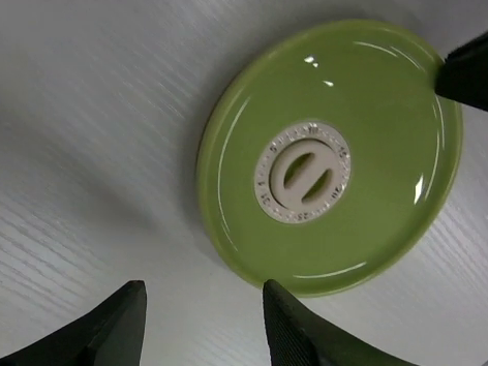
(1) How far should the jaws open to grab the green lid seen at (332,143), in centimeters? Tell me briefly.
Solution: Edge to edge, the green lid seen at (332,143) spans 11.4 centimeters.
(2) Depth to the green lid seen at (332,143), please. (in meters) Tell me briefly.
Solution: The green lid seen at (332,143) appears at a camera distance of 0.162 meters.
